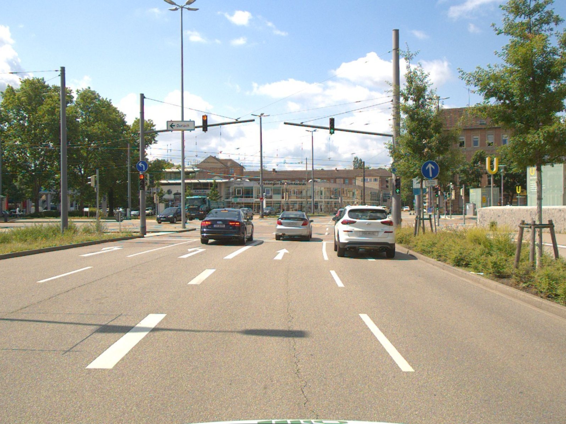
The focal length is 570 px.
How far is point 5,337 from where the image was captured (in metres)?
6.63

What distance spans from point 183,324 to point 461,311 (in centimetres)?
425

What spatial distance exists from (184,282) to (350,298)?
3640mm

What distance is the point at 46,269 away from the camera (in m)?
13.5

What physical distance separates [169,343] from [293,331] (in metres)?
1.60

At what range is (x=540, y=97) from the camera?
11930 millimetres

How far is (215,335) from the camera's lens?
699cm

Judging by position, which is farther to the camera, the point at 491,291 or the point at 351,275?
the point at 351,275

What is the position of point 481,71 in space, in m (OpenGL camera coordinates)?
(4.27, 2.89, -12.35)

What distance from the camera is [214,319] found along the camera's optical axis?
8008 mm

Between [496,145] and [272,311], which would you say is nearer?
[272,311]

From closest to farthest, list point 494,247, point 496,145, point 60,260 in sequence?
point 496,145, point 494,247, point 60,260

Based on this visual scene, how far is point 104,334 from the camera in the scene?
6859mm

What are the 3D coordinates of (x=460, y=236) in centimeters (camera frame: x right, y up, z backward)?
(576, -75, -1861)

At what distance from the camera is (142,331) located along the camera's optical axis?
23.1 ft

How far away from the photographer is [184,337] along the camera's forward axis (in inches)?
269

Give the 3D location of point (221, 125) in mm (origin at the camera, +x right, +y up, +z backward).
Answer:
(-3332, 4466, -30899)

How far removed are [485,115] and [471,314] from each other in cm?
515

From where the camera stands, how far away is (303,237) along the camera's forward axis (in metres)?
27.6

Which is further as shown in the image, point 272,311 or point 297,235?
point 297,235

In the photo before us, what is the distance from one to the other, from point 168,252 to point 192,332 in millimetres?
12496

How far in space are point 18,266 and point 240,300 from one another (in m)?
7.29

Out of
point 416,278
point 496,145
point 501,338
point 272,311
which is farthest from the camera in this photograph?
point 416,278
